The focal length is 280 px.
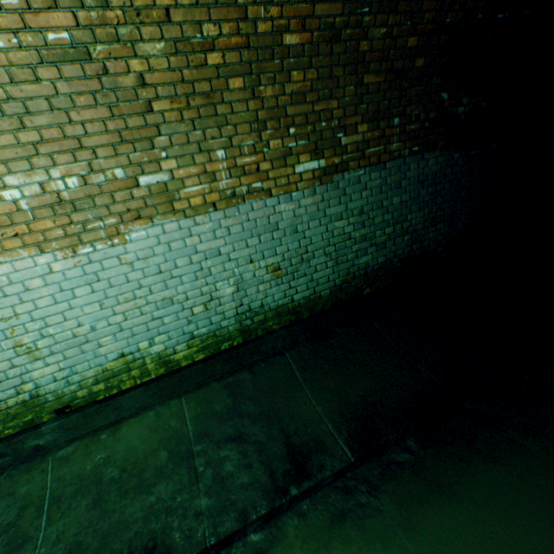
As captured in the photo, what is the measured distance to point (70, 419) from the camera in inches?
108

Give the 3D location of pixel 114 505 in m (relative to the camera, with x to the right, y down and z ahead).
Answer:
(-1.38, 1.94, 2.35)

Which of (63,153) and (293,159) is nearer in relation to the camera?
(63,153)

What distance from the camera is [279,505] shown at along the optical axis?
2.16 metres

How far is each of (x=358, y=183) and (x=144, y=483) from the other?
150 inches

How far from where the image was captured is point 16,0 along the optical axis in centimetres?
175

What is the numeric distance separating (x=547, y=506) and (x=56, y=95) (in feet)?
15.1

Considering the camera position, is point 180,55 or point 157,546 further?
point 180,55

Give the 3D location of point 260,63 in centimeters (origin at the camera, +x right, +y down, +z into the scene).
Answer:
(-15, -194, 252)

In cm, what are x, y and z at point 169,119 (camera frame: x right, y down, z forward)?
(-95, -139, 244)

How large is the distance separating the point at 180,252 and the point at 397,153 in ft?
9.50

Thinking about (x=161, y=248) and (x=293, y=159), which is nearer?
(x=161, y=248)

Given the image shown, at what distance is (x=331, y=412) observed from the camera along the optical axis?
2803 millimetres

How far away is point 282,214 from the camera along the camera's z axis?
3.13m

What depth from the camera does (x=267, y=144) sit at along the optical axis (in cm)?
285

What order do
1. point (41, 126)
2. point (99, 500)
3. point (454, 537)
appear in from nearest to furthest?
point (454, 537) < point (41, 126) < point (99, 500)

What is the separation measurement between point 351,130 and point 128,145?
232 centimetres

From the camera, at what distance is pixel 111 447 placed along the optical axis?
270 cm

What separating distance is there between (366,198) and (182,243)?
229 centimetres

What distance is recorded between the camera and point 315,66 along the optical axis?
272 cm

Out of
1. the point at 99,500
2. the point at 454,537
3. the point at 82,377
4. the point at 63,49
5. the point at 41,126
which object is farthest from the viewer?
the point at 82,377

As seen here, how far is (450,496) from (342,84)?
3.81 metres

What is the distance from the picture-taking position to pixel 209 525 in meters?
2.11
